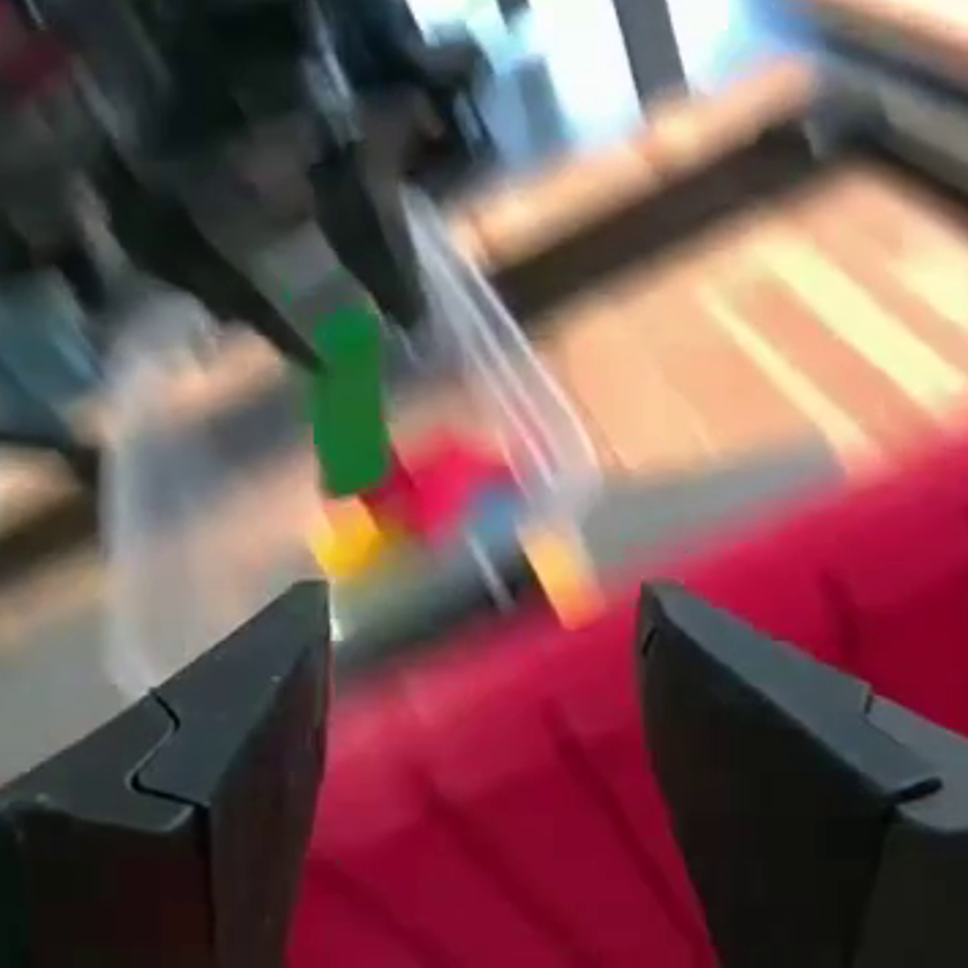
**Question:** how far ahead along the gripper direction is the green block at (347, 396)
**Answer:** 216 millimetres

**Question:** Camera view: the green block at (347, 396) left or right of the gripper?
**Answer:** left

